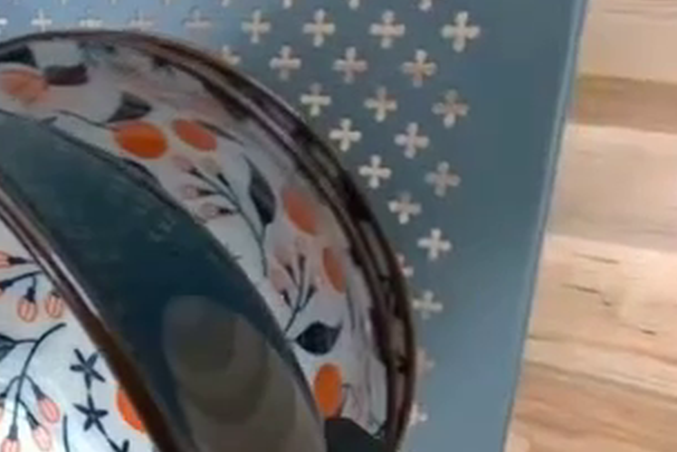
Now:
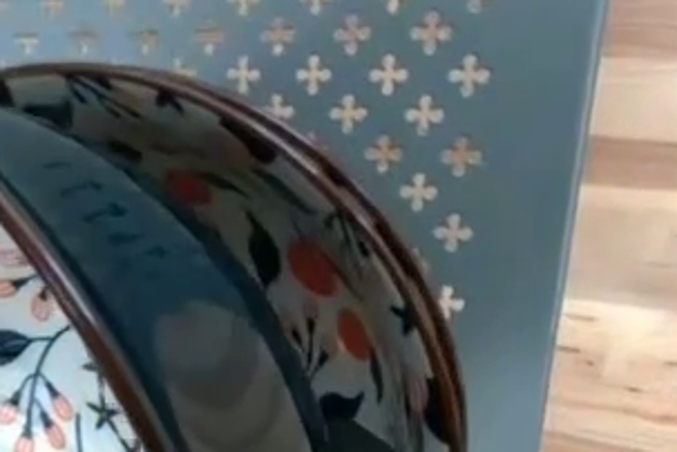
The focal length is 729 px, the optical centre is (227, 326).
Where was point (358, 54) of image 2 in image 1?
[360, 10]
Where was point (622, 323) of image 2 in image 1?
[640, 266]
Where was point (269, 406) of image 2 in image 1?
moved
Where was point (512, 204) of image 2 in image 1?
[497, 154]
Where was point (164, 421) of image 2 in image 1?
moved
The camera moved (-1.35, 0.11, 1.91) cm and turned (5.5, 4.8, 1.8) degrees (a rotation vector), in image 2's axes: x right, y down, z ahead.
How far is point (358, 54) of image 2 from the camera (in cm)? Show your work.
In image 1: (360, 10)
Lens distortion: small
Corrected for the turn = (360, 10) rotated by (-5.5, -4.8, -1.8) degrees = (286, 90)
Shift in x = 286 − 358 = -72 px
Pixels from centre = 286 − 227 = 59 px
Depth = (focal length × move right − pixels from centre × move ahead) / shift = (729 × (-1.35) − 59 × 1.91) / (-72) = (-984.15 − 112.69) / (-72) = -1096.84 / (-72) = 15.2 cm
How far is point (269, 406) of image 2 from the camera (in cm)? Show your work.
In image 1: it moved, so can't triangulate
Estimated depth ≈ 8.3 cm
